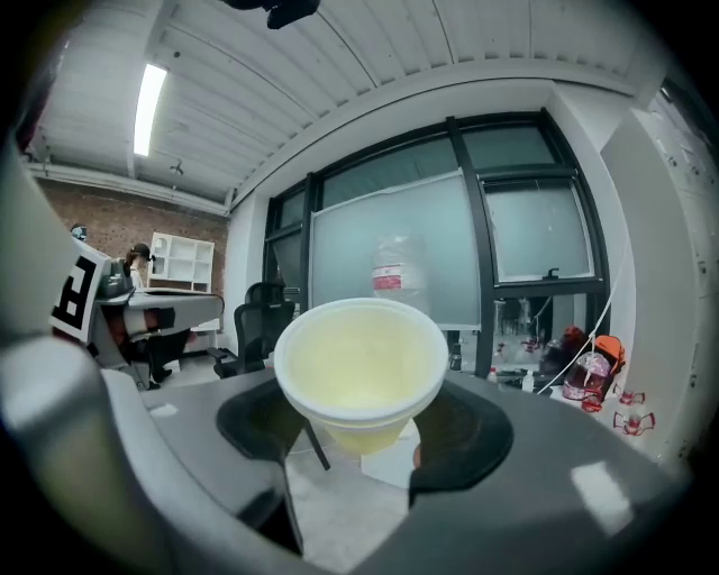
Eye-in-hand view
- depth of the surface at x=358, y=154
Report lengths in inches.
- About 60 inches.
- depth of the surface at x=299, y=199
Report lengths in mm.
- About 2122 millimetres.
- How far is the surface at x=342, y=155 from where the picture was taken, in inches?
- About 62 inches.
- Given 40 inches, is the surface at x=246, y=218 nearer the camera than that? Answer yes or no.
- No.
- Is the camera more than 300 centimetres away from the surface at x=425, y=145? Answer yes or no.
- No.
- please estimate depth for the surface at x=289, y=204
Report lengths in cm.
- About 223 centimetres.
